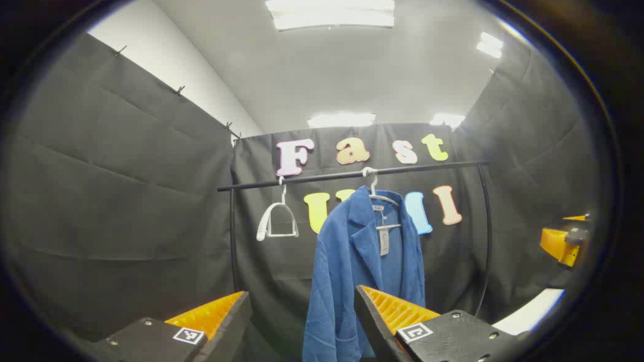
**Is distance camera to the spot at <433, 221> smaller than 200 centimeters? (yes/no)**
Yes

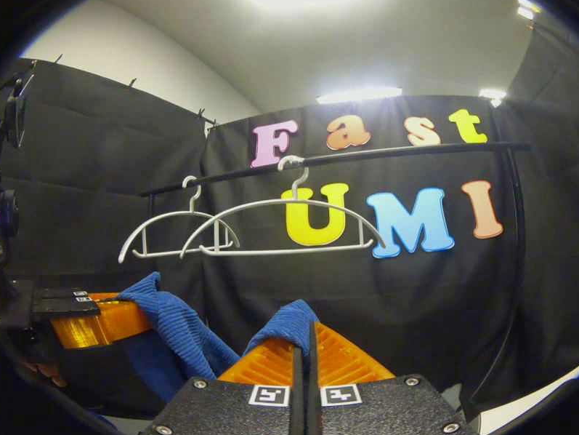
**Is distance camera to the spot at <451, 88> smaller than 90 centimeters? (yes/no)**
No

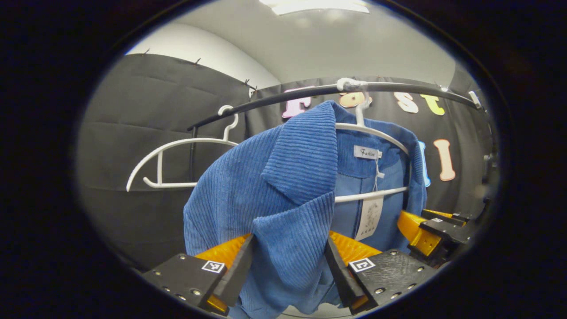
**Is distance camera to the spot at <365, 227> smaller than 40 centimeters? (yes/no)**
Yes

